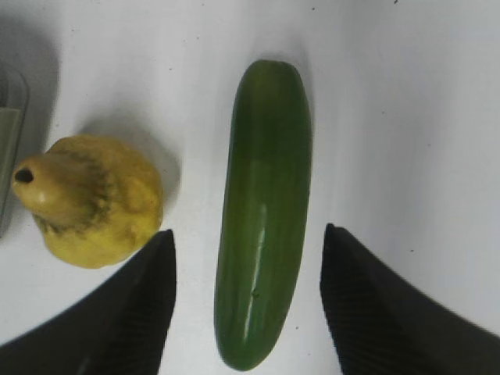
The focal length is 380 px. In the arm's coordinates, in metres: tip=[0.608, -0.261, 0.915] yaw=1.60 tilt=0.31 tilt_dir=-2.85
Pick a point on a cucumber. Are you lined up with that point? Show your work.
Cucumber: at (262, 212)
Spot straight below the gripper: (257, 203)
Error right in the image ≈ 0.002 m
Error up in the image ≈ -0.004 m
Image right, in the arm's axes = (cos(yaw), sin(yaw)) = (cos(1.60), sin(1.60)) = (-0.029, 1.000)
Image up, in the arm's axes = (-sin(yaw), cos(yaw)) = (-1.000, -0.029)
Move = error right × image right + error up × image up = 0.002 × (-0.029, 1.000) + (-0.004) × (-1.000, -0.029) = (0.004, 0.002) m
New position = tip + move = (0.608, -0.261) + (0.004, 0.002) = (0.612, -0.259) m
Length of the move = √(0.004² + 0.002²) = 0.004 m
Lined up (within 0.02 m)? 0.004 < 0.02, so yes
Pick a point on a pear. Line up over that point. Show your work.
Pear: at (90, 199)
Spot straight below the gripper: (257, 203)
Error right in the image ≈ -0.076 m
Error up in the image ≈ 0.007 m
Image right, in the arm's axes = (cos(yaw), sin(yaw)) = (cos(1.60), sin(1.60)) = (-0.029, 1.000)
Image up, in the arm's axes = (-sin(yaw), cos(yaw)) = (-1.000, -0.029)
Move = error right × image right + error up × image up = -0.076 × (-0.029, 1.000) + 0.007 × (-1.000, -0.029) = (-0.005, -0.076) m
New position = tip + move = (0.608, -0.261) + (-0.005, -0.076) = (0.603, -0.337) m
Length of the move = √((-0.005)² + (-0.076)²) = 0.076 m
Lined up to begin with (within 0.02 m)? 0.076 ≥ 0.02, so no
